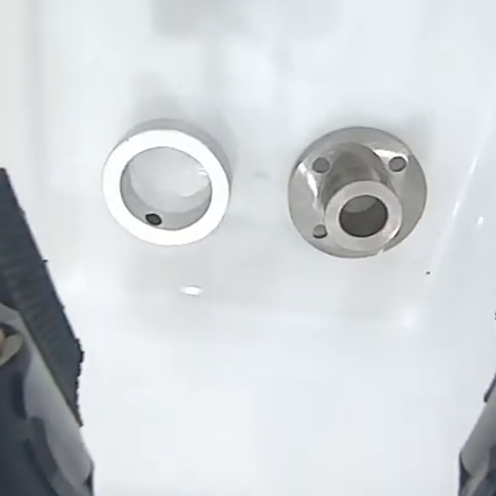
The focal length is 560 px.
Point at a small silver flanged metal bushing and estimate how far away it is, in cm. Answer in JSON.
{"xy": [359, 189], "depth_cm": 20.7}
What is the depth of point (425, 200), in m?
0.225
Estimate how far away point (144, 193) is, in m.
0.231
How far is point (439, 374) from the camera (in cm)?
27.8
